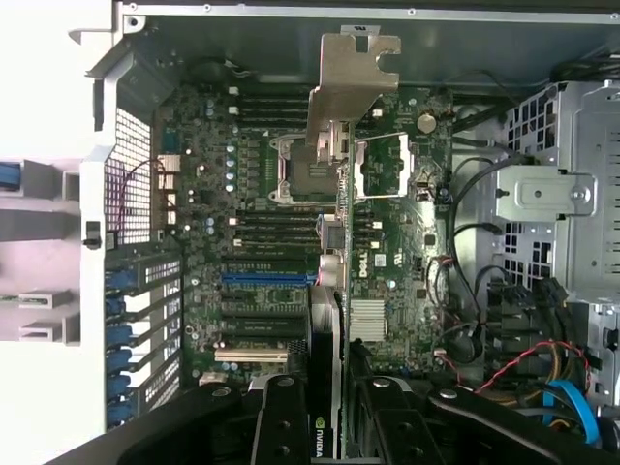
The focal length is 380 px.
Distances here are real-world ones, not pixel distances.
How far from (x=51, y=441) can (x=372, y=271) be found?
1.355 ft

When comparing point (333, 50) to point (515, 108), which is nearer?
point (333, 50)

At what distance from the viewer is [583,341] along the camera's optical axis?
0.328 metres

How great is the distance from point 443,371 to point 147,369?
0.977ft

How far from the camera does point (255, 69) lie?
377mm

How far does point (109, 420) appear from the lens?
0.936ft

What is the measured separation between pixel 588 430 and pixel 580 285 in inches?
4.73

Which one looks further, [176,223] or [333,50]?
[176,223]

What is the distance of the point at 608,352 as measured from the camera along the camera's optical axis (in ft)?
1.032

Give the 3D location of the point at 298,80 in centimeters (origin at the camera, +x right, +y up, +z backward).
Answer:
(-1.1, 16.3, -39.8)

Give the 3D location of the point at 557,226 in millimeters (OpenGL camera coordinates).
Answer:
(216, 9, -328)

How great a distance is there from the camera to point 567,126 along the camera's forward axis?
1.070ft

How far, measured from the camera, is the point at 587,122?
32.6 cm

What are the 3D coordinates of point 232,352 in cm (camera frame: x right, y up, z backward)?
(-8.1, -12.1, -40.2)

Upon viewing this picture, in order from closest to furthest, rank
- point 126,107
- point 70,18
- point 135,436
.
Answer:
point 135,436, point 70,18, point 126,107

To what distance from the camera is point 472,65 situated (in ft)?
1.149

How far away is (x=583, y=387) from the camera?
32.8cm

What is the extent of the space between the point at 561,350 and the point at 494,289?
7.2 centimetres

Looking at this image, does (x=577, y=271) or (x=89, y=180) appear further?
(x=577, y=271)

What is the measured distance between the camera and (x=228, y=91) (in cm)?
40.0

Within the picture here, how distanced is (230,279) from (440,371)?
0.247 m

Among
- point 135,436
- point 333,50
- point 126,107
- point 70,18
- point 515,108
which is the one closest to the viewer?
point 135,436
